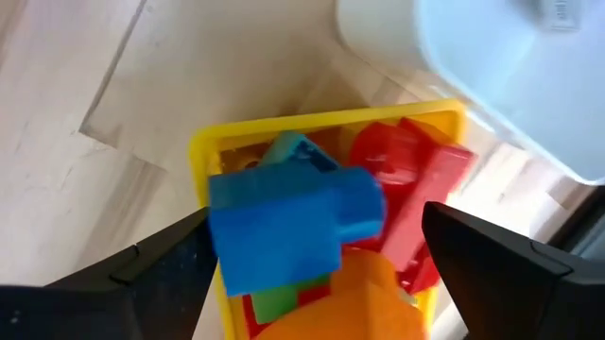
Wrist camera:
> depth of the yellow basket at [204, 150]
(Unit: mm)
Approximately 106 mm.
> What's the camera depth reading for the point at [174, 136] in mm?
Estimated at 156 mm.
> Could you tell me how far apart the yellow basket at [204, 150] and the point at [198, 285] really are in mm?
Around 44 mm, point to point.
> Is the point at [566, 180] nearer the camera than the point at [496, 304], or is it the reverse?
That's the point at [496, 304].
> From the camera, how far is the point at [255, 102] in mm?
The depth is 161 mm.
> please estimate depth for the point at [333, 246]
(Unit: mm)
It's roughly 94 mm from the lens.
